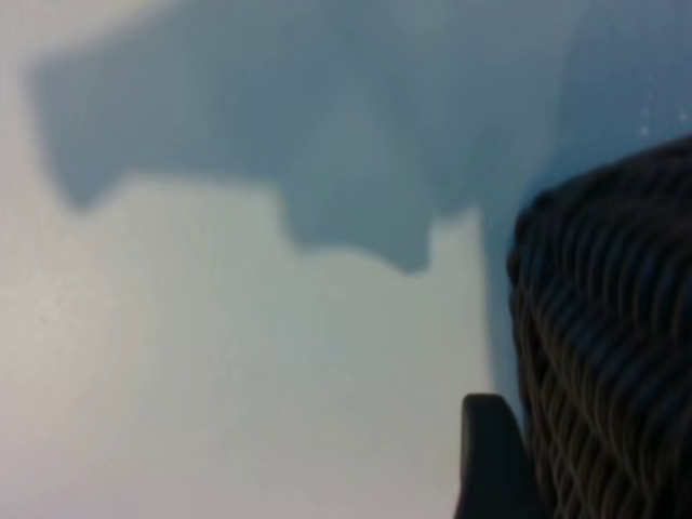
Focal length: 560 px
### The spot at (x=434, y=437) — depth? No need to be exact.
7in

